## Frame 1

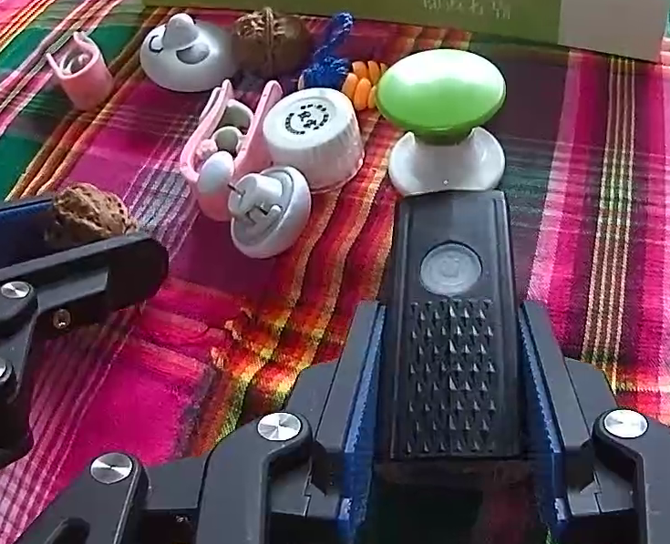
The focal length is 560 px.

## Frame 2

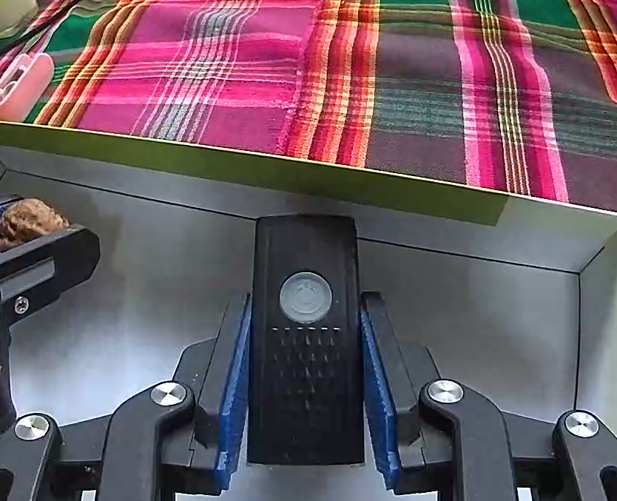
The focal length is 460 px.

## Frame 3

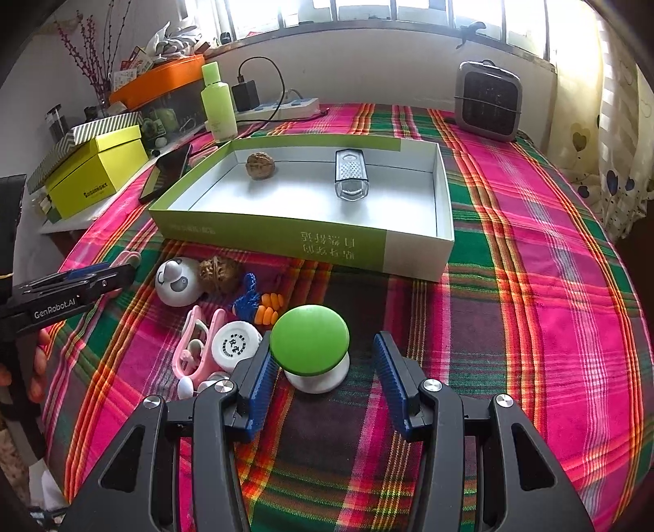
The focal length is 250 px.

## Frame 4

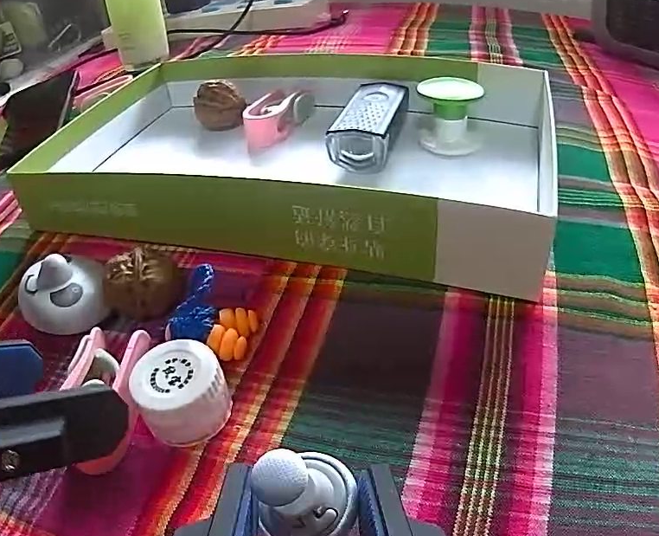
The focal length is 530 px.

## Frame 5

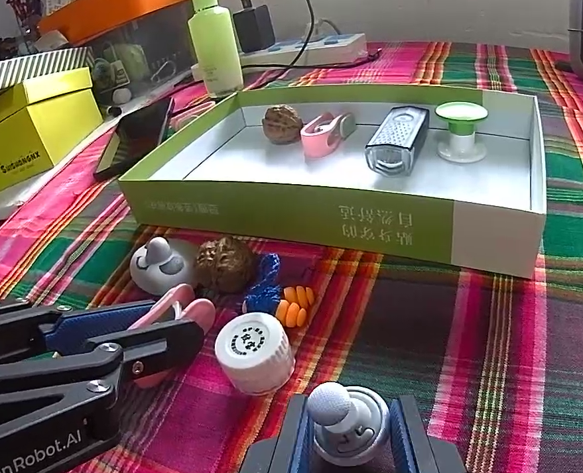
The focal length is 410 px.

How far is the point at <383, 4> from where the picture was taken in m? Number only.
0.587
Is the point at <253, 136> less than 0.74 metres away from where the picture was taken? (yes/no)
Yes.
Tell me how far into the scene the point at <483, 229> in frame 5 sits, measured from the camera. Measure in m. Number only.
0.151
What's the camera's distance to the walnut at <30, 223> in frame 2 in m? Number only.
0.128
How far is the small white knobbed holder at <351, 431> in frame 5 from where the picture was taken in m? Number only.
0.104
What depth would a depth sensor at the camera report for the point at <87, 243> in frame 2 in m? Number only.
0.129
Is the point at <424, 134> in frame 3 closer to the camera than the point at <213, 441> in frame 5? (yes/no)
No.
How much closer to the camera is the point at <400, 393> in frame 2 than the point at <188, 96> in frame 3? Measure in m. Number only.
0.380
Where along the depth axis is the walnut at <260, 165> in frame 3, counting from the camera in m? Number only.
0.231
